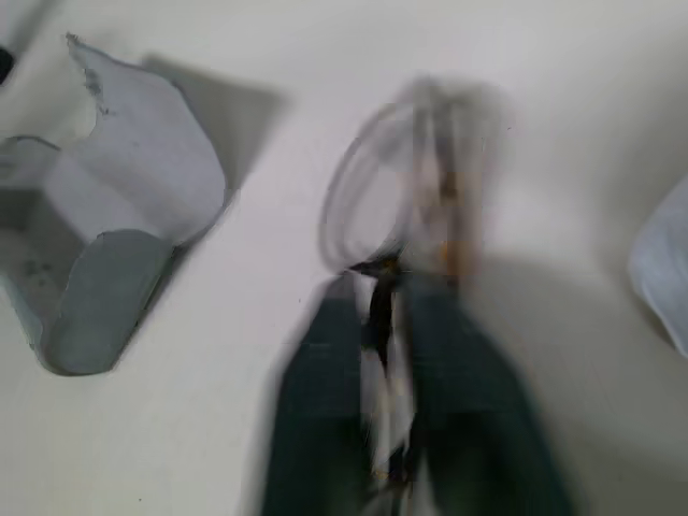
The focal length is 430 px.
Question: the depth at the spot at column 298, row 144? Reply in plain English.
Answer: Relative to the camera, the spot at column 298, row 144 sits at a depth of 15.8 centimeters.

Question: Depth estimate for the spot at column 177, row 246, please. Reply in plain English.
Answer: The spot at column 177, row 246 lies at roughly 17.0 centimeters from the camera.

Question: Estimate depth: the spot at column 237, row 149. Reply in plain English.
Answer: The spot at column 237, row 149 lies at roughly 17.5 centimeters from the camera.

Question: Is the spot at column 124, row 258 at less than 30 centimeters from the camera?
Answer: Yes.

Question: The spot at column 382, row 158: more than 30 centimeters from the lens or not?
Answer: No.

